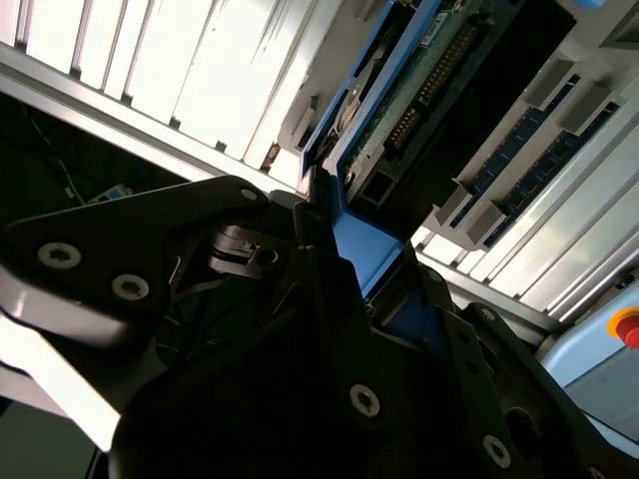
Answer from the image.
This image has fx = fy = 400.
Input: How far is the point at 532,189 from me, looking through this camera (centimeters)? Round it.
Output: 31 centimetres
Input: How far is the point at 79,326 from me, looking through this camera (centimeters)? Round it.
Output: 6 centimetres
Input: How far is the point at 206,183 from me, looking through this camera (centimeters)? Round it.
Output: 11 centimetres
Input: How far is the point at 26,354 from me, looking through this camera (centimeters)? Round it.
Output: 7 centimetres
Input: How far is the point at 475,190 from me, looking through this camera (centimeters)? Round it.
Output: 31 centimetres
